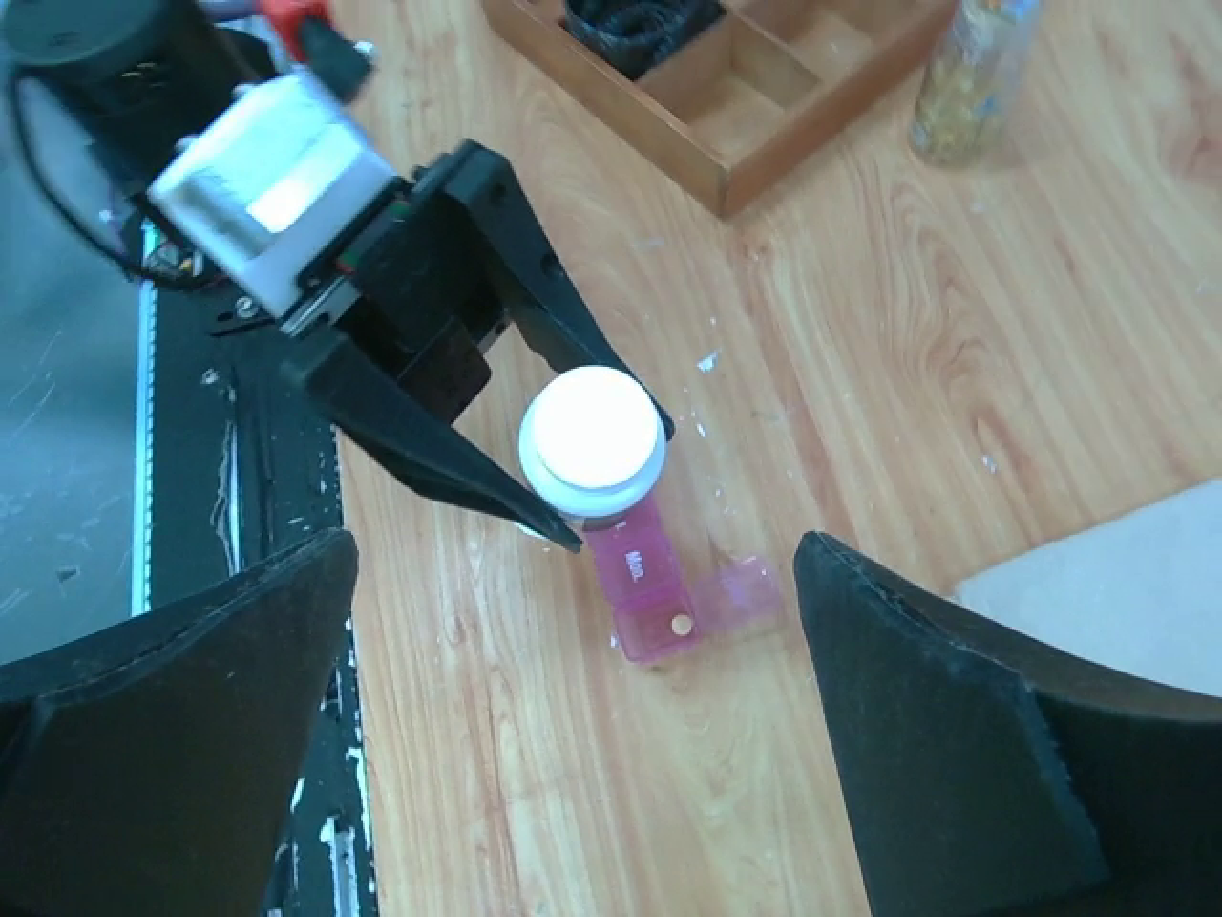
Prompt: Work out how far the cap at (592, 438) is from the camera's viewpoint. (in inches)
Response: Somewhere near 8.9 inches.

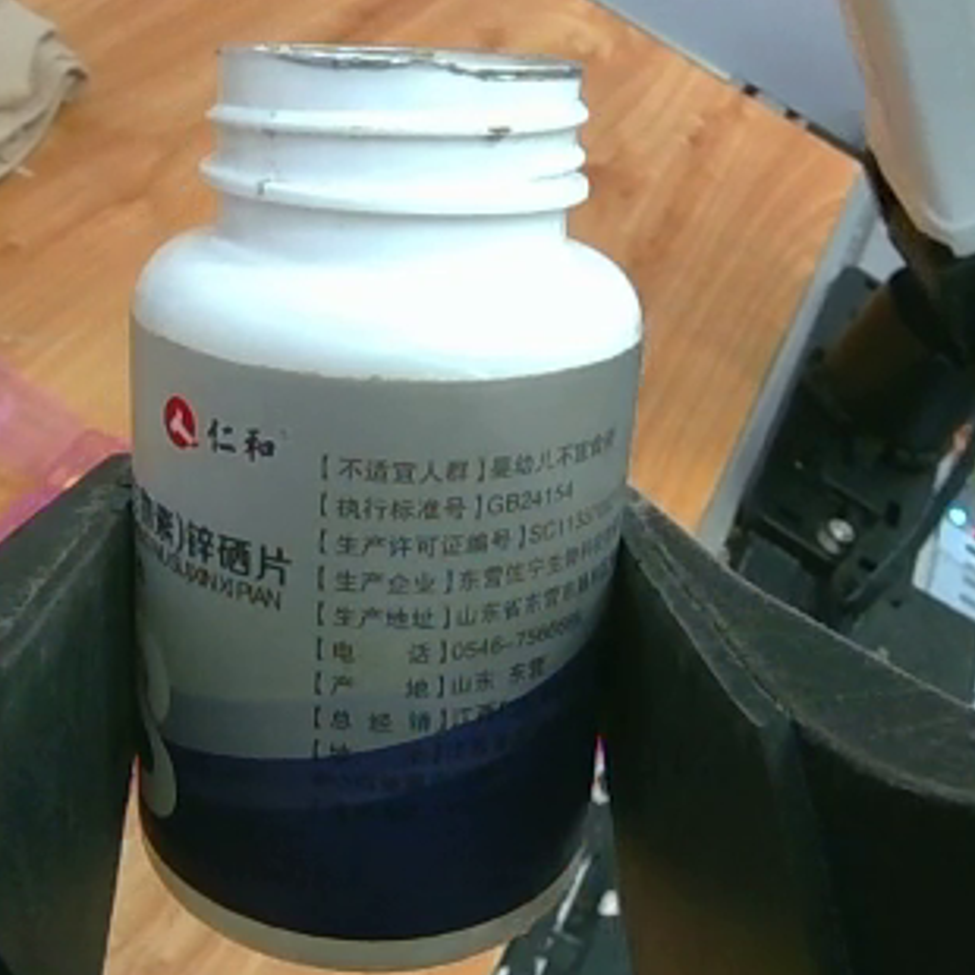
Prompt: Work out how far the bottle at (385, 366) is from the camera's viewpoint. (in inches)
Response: Somewhere near 3.9 inches.

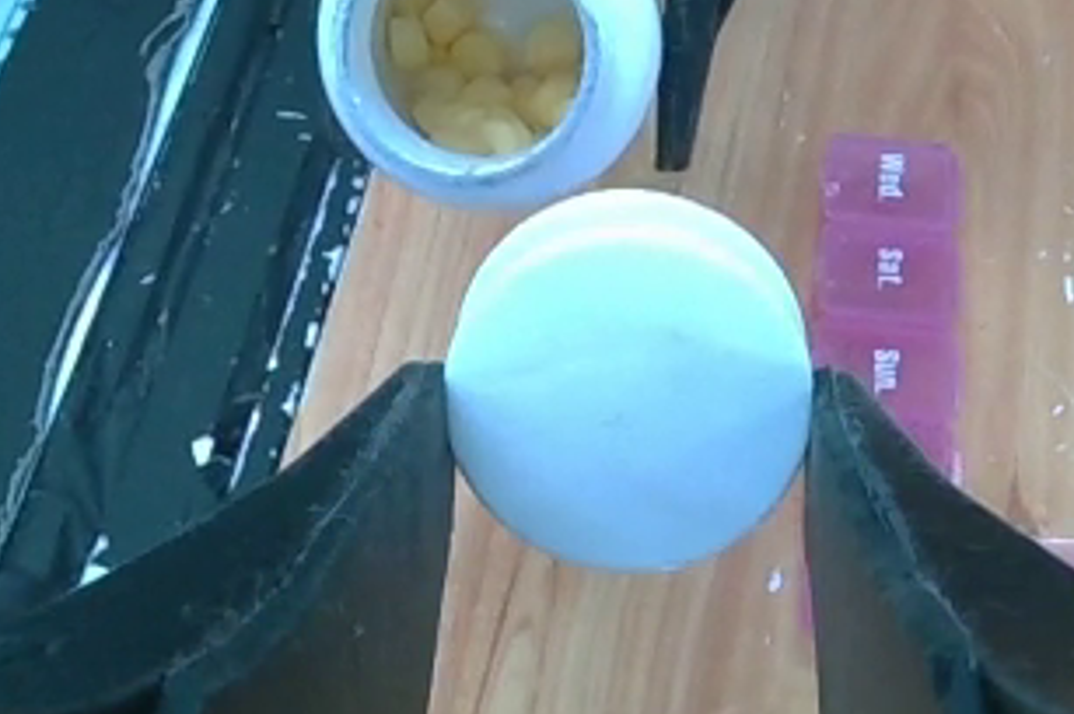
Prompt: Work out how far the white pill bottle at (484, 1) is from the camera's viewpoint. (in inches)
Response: Somewhere near 7.6 inches.

